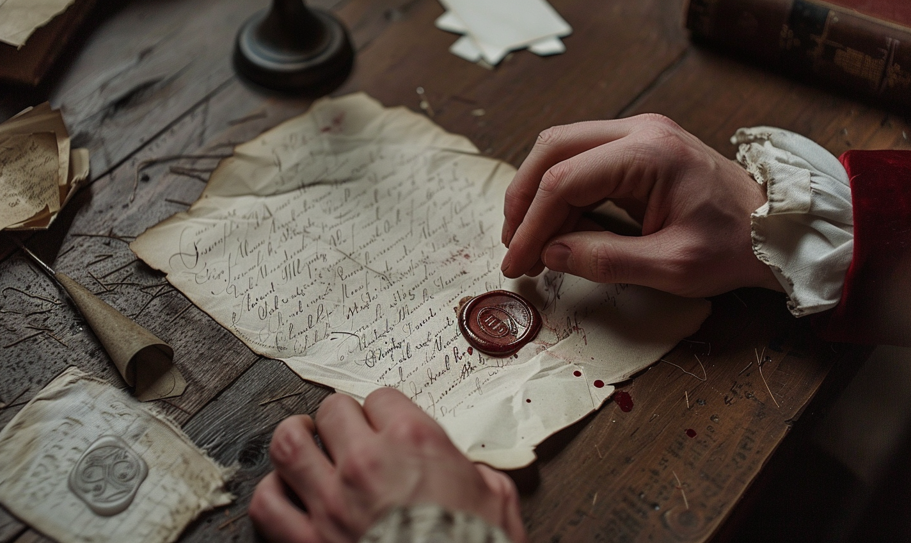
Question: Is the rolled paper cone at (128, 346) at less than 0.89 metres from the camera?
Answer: Yes.

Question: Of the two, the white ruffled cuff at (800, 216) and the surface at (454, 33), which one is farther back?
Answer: The surface at (454, 33).

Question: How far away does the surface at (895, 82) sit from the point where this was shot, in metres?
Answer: 0.540 metres.

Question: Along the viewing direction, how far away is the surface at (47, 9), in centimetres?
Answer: 50.6 centimetres.

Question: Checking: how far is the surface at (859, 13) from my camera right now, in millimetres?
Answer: 537 millimetres.

